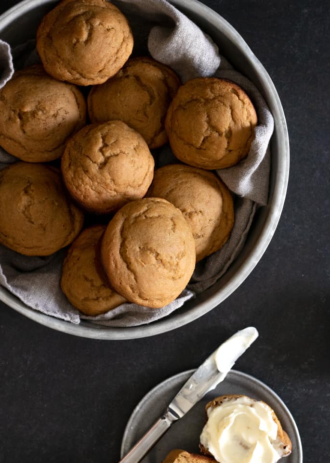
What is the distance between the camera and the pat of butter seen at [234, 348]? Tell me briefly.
0.610 meters from the camera.
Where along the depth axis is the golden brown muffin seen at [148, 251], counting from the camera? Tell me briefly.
Depth: 0.504 meters.
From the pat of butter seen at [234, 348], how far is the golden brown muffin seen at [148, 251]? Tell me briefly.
Roughly 0.150 meters.
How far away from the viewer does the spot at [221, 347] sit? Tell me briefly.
Depth: 0.605 meters.
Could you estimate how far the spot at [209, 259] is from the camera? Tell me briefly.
Around 0.573 meters.
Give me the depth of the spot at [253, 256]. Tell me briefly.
0.545 meters, roughly.
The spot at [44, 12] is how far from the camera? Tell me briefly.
0.538 meters.
